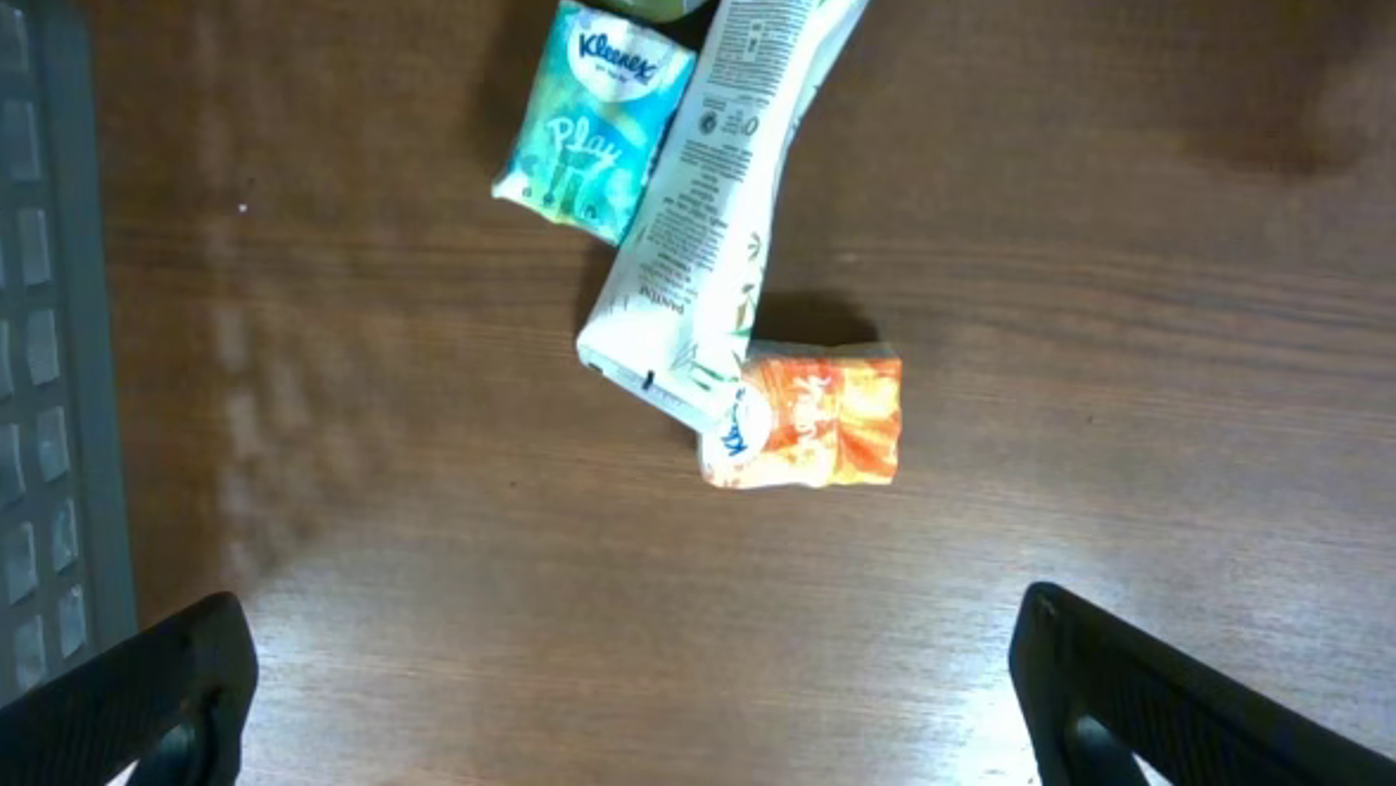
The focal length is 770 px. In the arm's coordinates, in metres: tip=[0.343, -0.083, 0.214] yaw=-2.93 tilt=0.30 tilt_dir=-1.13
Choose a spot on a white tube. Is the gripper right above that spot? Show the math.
White tube: at (665, 333)
Going straight down, the gripper lands at: (672, 371)
Error right in the image: about -0.002 m
Error up in the image: about 0.014 m
Image right, in the arm's axes = (cos(yaw), sin(yaw)) = (cos(-2.93), sin(-2.93)) = (-0.978, -0.210)
Image up, in the arm's axes = (-sin(yaw), cos(yaw)) = (0.210, -0.978)
Move = error right * image right + error up * image up = -0.002 * (-0.978, -0.210) + 0.014 * (0.210, -0.978) = (0.005, -0.013) m
Goal = tip + move = (0.343, -0.083) + (0.005, -0.013) = (0.348, -0.096) m
Length of the move = sqrt(0.005^2 + (-0.013)^2) = 0.014 m
Lined up (within 0.02 m)? 0.014 < 0.02, so yes
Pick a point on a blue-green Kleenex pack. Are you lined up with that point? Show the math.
Blue-green Kleenex pack: at (613, 74)
Going straight down, the gripper lands at: (672, 371)
Error right in the image: about -0.023 m
Error up in the image: about 0.103 m
Image right, in the arm's axes = (cos(yaw), sin(yaw)) = (cos(-2.93), sin(-2.93)) = (-0.978, -0.210)
Image up, in the arm's axes = (-sin(yaw), cos(yaw)) = (0.210, -0.978)
Move = error right * image right + error up * image up = -0.023 * (-0.978, -0.210) + 0.103 * (0.210, -0.978) = (0.044, -0.096) m
Goal = tip + move = (0.343, -0.083) + (0.044, -0.096) = (0.387, -0.179) m
Length of the move = sqrt(0.044^2 + (-0.096)^2) = 0.106 m
Lined up (within 0.02 m)? 0.106 >= 0.02, so no
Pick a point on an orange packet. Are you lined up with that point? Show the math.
Orange packet: at (808, 433)
Going straight down, the gripper lands at: (672, 371)
Error right in the image: about 0.052 m
Error up in the image: about -0.024 m
Image right, in the arm's axes = (cos(yaw), sin(yaw)) = (cos(-2.93), sin(-2.93)) = (-0.978, -0.210)
Image up, in the arm's axes = (-sin(yaw), cos(yaw)) = (0.210, -0.978)
Move = error right * image right + error up * image up = 0.052 * (-0.978, -0.210) + (-0.024) * (0.210, -0.978) = (-0.056, 0.013) m
Goal = tip + move = (0.343, -0.083) + (-0.056, 0.013) = (0.287, -0.070) m
Length of the move = sqrt((-0.056)^2 + 0.013^2) = 0.057 m
Lined up (within 0.02 m)? 0.057 >= 0.02, so no
